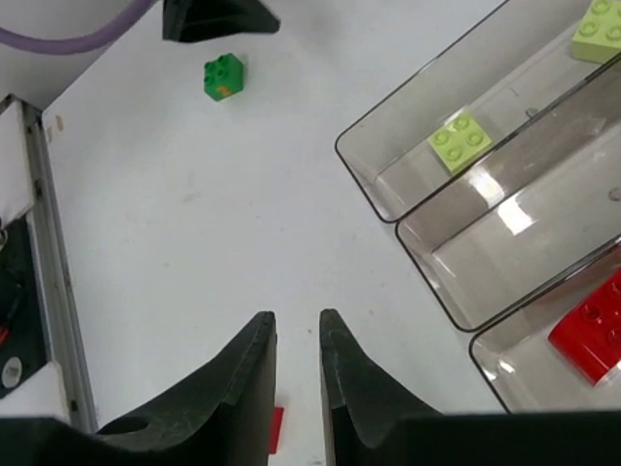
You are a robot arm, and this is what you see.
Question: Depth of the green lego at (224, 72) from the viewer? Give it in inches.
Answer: Maybe 19.2 inches.

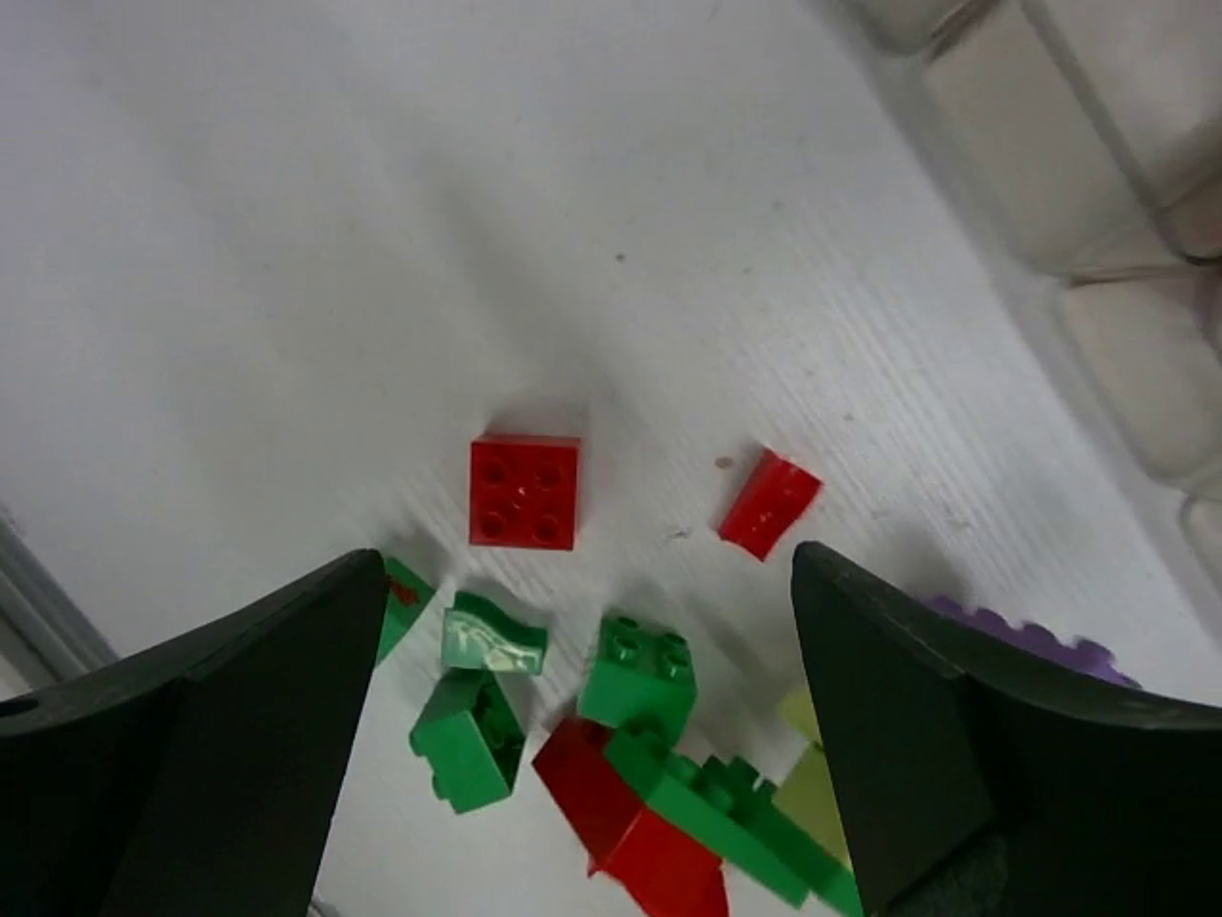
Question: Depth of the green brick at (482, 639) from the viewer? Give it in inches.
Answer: Maybe 9.3 inches.

